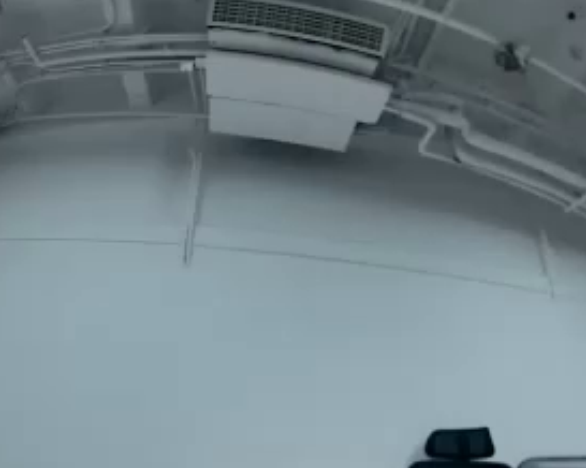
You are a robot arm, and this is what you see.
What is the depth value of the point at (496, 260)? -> Approx. 2.07 m
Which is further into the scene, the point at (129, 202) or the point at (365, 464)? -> The point at (129, 202)
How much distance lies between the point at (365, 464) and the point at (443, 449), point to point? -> Approx. 0.40 m
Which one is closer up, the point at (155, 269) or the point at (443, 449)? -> The point at (443, 449)
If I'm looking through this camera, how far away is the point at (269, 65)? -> Approx. 1.63 m
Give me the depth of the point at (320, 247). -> Approx. 1.88 m
